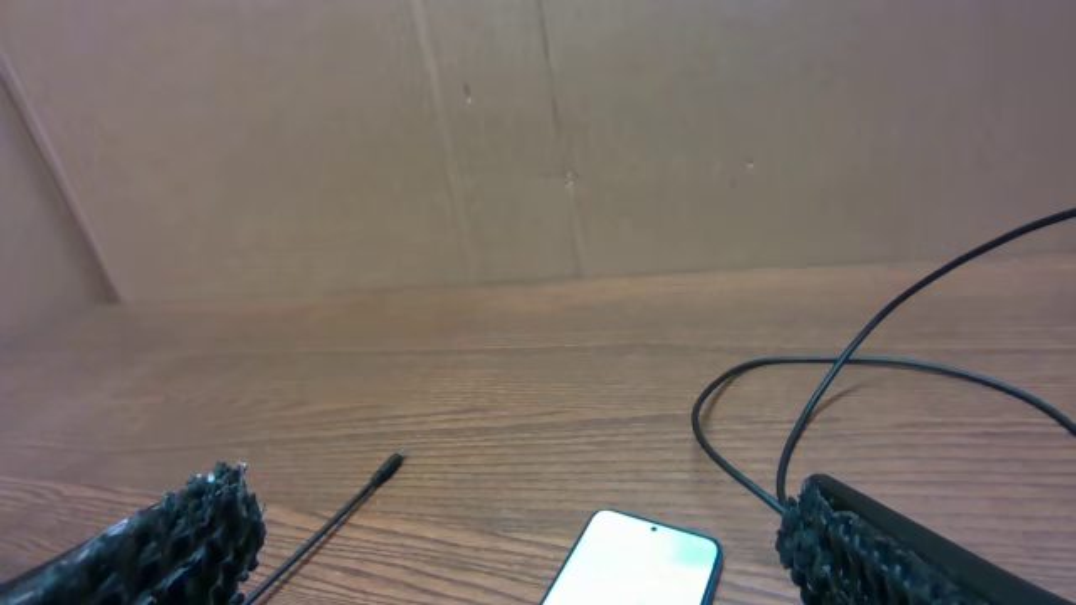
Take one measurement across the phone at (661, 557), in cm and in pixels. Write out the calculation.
Physical size ≈ 7.8 cm
Edges: (567, 557), (720, 557)
Size in the image = 720 − 567 = 153 px
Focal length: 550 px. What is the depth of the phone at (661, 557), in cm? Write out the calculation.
Distance from the camera = focal length × physical size / size in the image = 550 × 7.8 / 153 = 28.0 cm
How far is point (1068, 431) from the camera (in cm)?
30.5
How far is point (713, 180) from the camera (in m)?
0.551
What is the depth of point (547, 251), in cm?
64.7
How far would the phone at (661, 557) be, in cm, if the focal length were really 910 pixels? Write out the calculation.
Distance from the camera = focal length × physical size / size in the image = 910 × 7.8 / 153 = 46.4 cm
